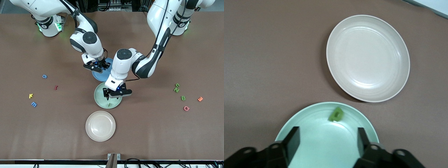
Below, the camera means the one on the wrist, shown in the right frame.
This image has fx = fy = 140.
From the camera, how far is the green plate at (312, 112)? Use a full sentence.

The z-distance from the camera to the green plate at (312, 112) is 0.250 m.

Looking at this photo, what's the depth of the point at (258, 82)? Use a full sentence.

Along the camera's viewing axis, the point at (258, 82) is 0.252 m out.

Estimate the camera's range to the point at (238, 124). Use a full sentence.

From the viewpoint of this photo, the point at (238, 124) is 0.233 m away.

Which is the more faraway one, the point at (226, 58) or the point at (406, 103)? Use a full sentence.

In terms of distance to the camera, between the point at (226, 58) and the point at (406, 103) the larger belongs to the point at (406, 103).

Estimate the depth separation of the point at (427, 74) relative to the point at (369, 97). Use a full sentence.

In this image, the point at (427, 74) is behind the point at (369, 97) by roughly 0.067 m.

